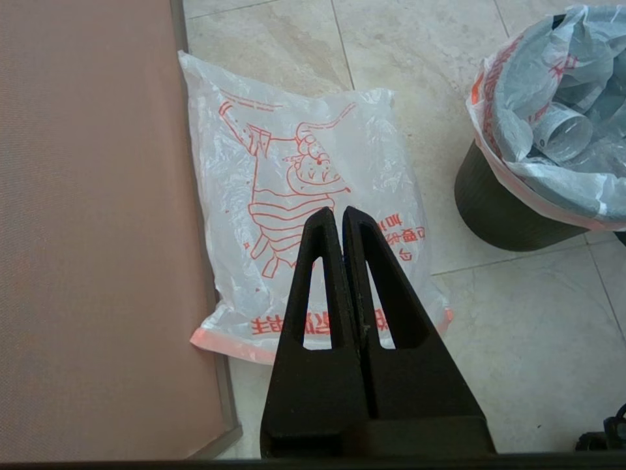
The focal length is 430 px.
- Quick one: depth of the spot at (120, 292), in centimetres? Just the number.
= 40.9
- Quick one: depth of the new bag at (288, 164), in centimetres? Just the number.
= 67.1
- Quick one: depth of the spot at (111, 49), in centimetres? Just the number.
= 49.3
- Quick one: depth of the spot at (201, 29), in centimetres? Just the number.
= 89.6
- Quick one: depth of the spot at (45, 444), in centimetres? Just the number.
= 29.4
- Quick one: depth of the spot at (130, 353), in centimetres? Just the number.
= 40.4
